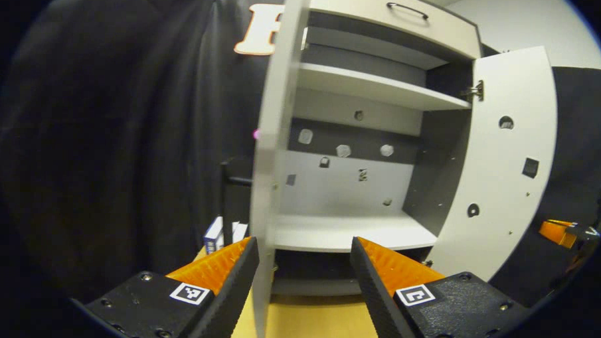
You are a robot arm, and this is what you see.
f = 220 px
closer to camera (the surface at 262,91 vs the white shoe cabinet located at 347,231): the white shoe cabinet located at 347,231
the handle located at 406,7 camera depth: 11.6 in
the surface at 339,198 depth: 28.5 in
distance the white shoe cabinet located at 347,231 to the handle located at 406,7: 26.9 in
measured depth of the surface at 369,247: 4.8 in
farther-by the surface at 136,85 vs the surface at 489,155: 2.6 in
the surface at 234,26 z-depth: 25.0 in
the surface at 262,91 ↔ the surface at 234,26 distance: 13.7 in
